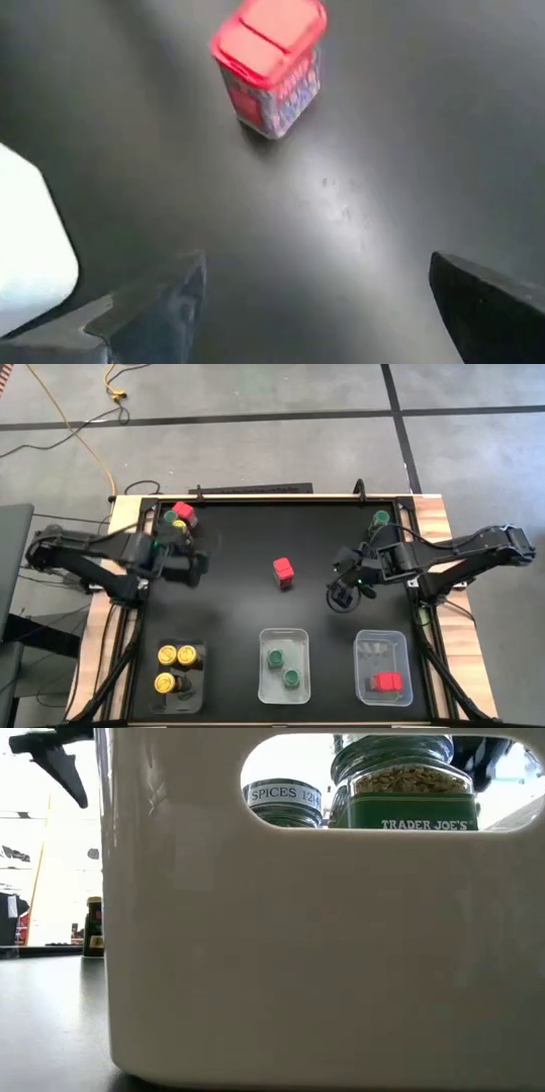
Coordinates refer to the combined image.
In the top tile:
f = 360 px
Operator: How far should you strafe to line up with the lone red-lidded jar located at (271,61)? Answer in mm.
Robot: Left: 20 mm.
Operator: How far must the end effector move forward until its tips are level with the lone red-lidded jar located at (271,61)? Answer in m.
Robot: 0.132 m.
